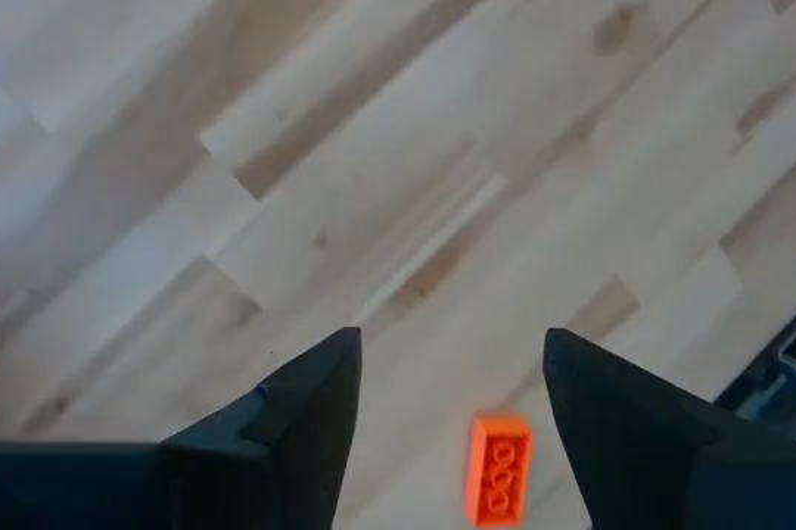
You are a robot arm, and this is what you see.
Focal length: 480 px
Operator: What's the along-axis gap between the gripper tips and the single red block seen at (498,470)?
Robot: Approximately 13.5 centimeters
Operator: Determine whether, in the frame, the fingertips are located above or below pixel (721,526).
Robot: Above
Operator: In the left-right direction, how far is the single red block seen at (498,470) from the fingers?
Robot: 3.9 centimeters to the right
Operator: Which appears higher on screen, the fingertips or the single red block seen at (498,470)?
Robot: The fingertips
